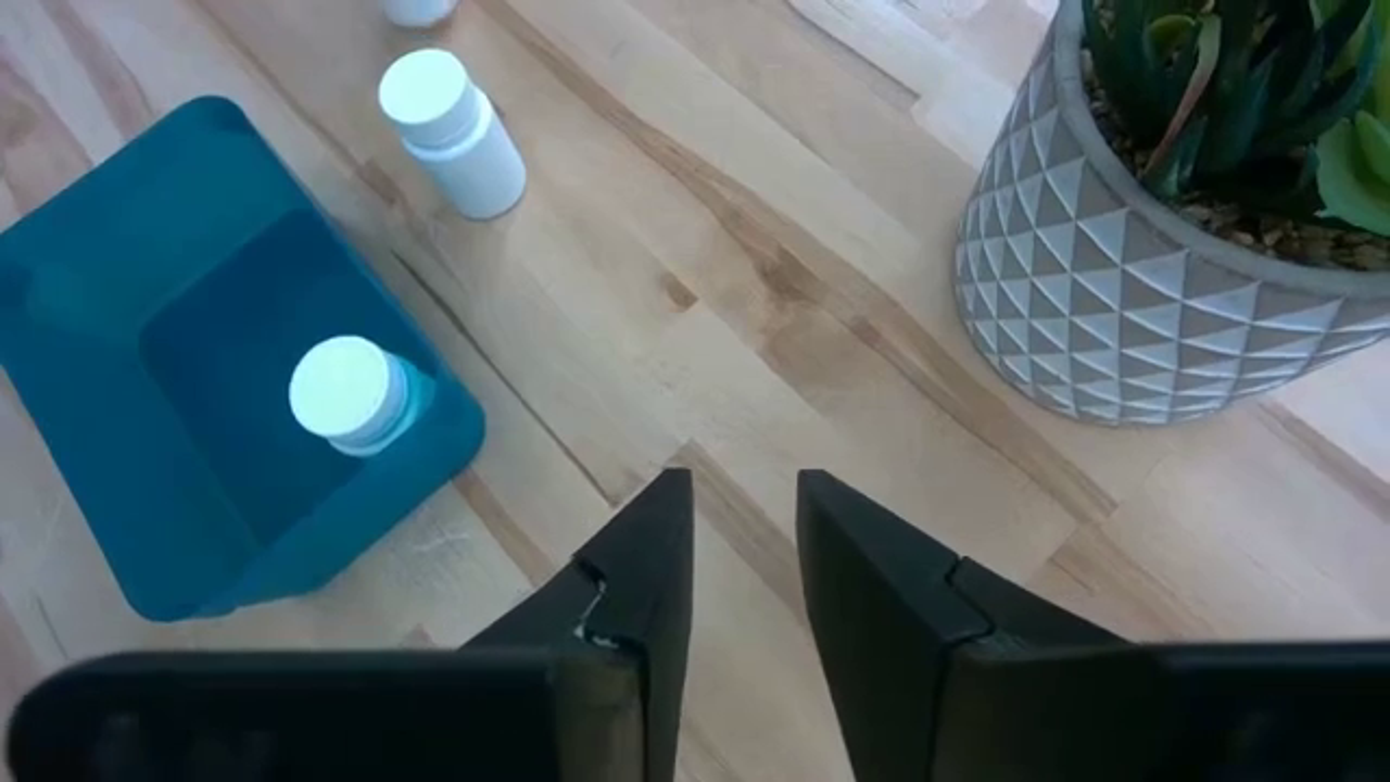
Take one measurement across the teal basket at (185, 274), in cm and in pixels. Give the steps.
True span ≈ 18.9 cm
Edges: (62, 193), (349, 562)
Apparent span = sqrt((349 - 62)^2 + (562 - 193)^2) = 467 px
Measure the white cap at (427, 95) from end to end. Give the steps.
True span ≈ 3.8 cm
Edges: (403, 58), (455, 138)
Apparent span = sqrt((455 - 403)^2 + (138 - 58)^2) = 95 px
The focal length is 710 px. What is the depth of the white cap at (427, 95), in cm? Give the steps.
Distance = focal length * true span / apparent span = 710 * 3.8 / 95 = 28.4 cm
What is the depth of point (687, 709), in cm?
26.0
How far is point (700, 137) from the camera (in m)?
0.34
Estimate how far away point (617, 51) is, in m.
0.36
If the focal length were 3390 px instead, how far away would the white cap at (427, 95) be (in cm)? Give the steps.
Distance = focal length * true span / apparent span = 3390 * 3.8 / 95 = 135.6 cm
